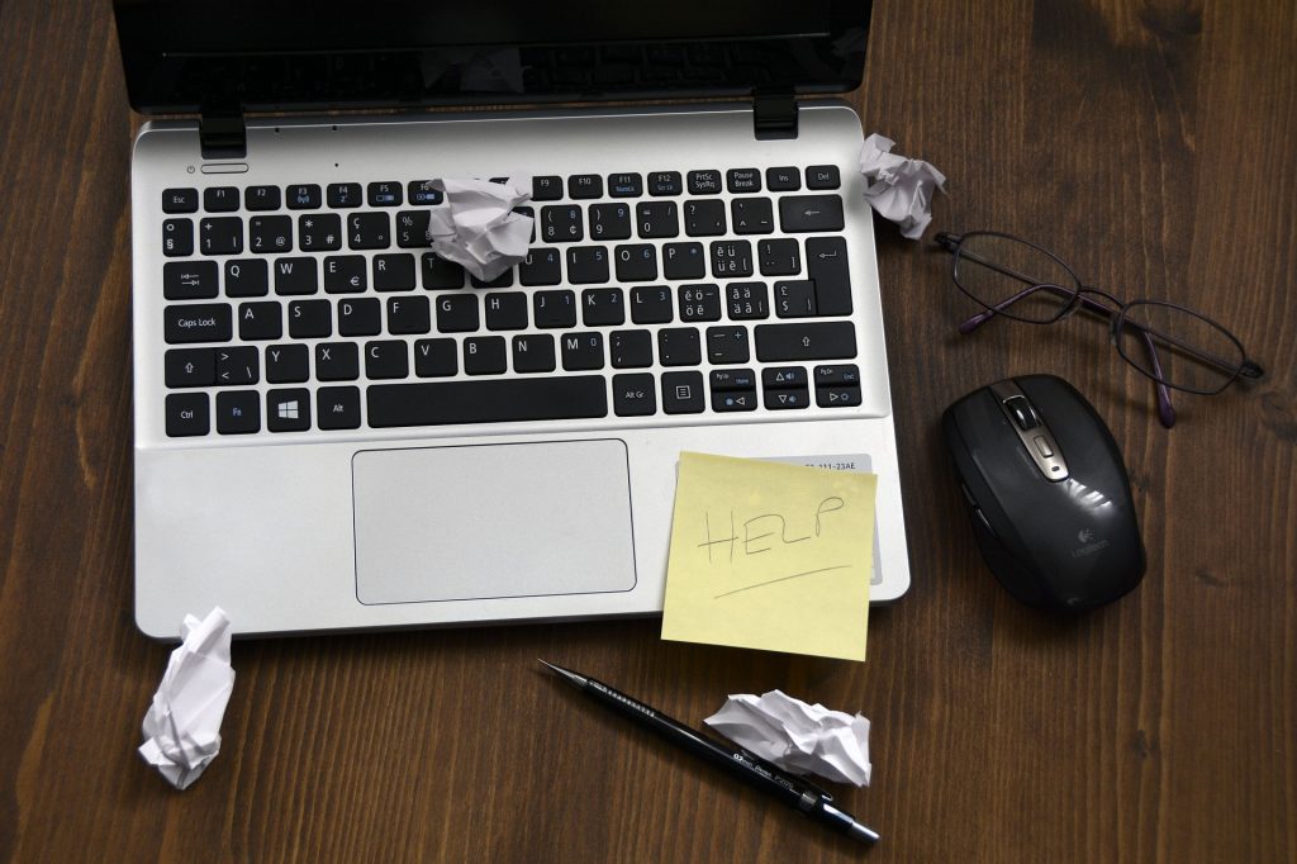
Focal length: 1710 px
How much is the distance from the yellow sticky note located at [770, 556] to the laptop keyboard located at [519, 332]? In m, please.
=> 0.127 m.
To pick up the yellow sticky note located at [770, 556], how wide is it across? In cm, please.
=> 7.6 cm.
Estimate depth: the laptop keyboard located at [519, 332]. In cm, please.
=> 64.7 cm.
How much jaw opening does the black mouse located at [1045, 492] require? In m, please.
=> 0.061 m.
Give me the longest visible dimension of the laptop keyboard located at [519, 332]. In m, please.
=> 0.260 m.
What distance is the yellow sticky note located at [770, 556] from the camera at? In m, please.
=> 0.641 m.
